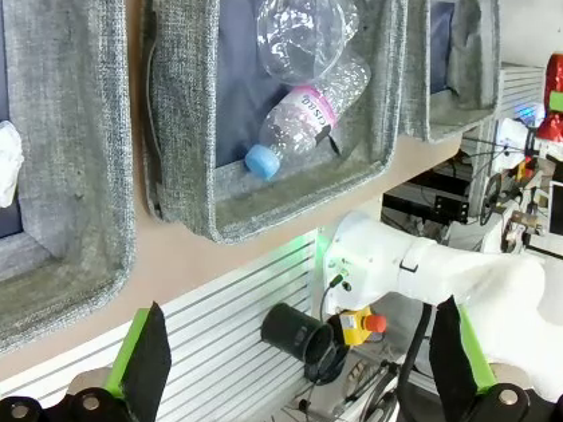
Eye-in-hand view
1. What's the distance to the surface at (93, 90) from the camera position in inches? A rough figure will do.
The depth is 10 inches.
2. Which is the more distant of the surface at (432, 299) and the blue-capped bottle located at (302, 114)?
Looks like the surface at (432, 299).
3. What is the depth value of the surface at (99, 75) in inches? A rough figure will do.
Looks like 10 inches.
